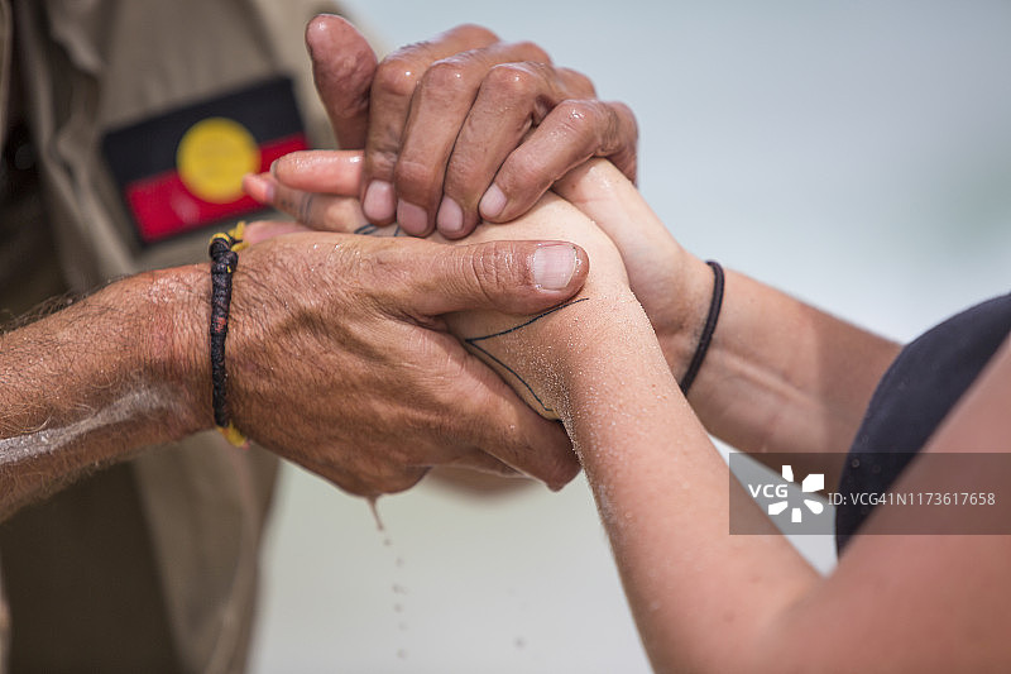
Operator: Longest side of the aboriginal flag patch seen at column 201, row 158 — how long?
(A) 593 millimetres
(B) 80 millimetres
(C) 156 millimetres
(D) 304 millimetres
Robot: (B)
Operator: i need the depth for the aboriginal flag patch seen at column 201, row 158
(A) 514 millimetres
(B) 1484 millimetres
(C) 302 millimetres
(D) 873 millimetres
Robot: (A)
